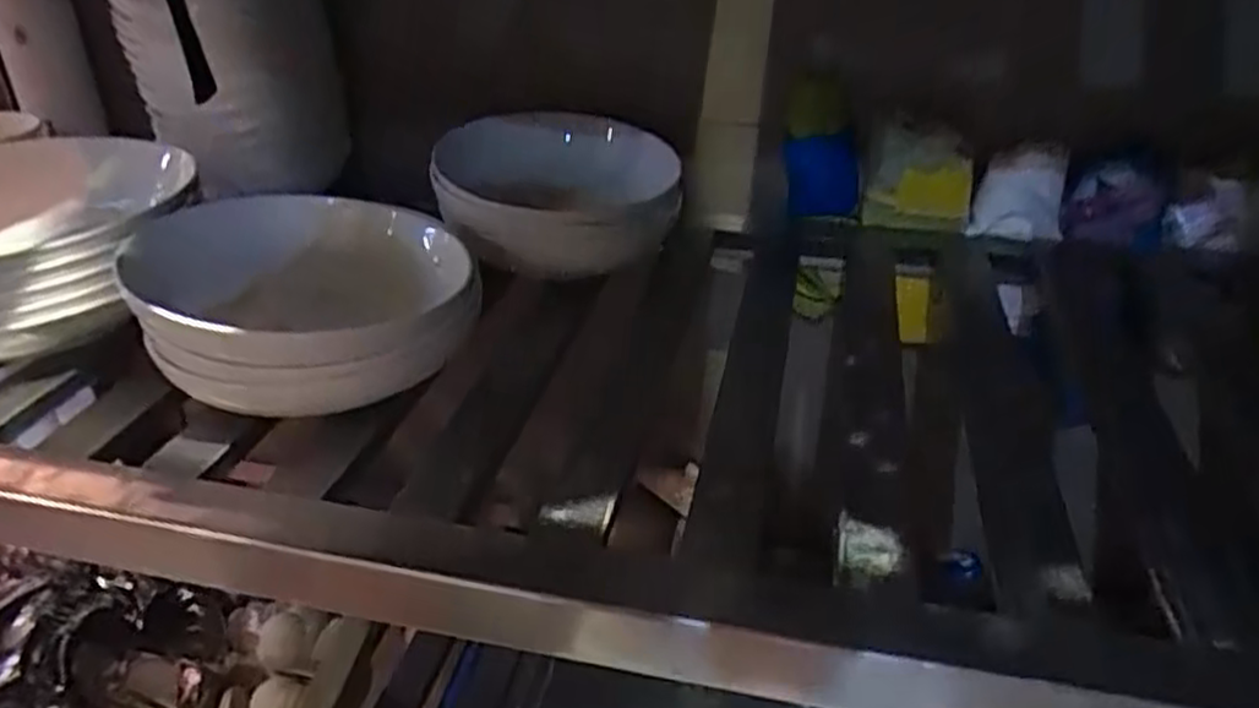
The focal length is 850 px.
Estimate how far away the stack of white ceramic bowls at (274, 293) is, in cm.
55.7
